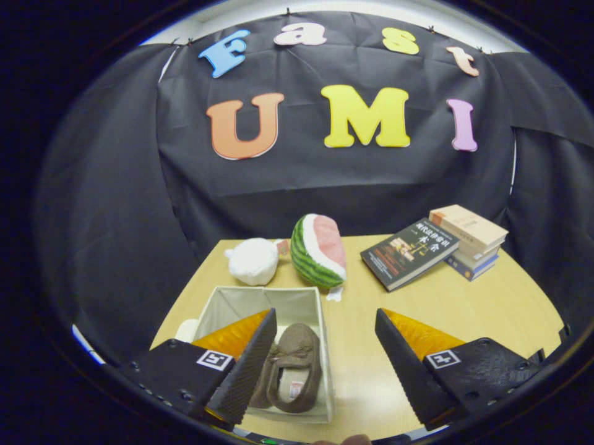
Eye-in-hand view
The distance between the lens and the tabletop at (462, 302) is 13.1 in.
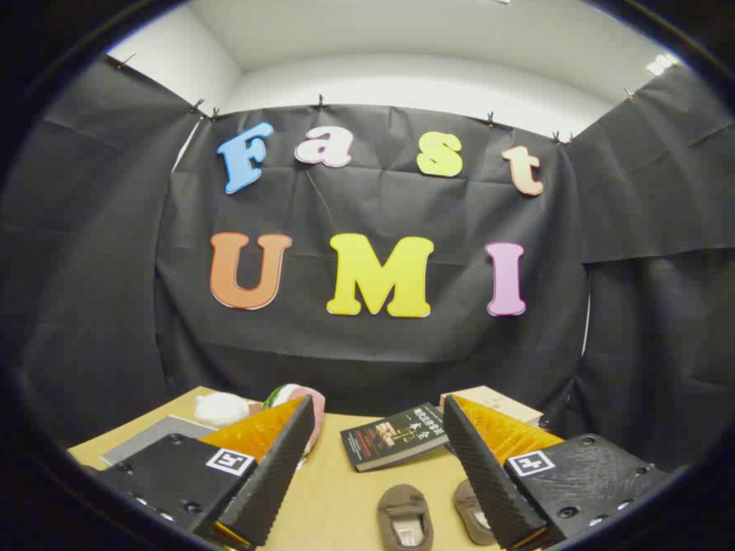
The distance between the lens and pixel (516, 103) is 38.7 in.
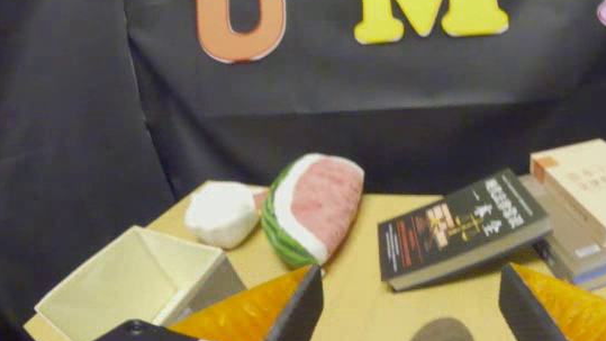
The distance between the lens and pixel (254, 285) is 23.4 in.
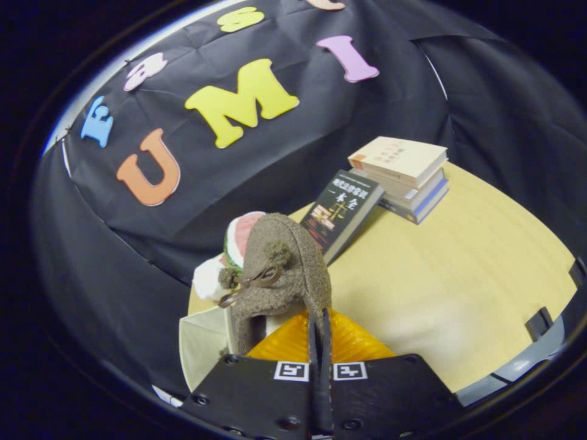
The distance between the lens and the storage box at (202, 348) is 13.6 in.
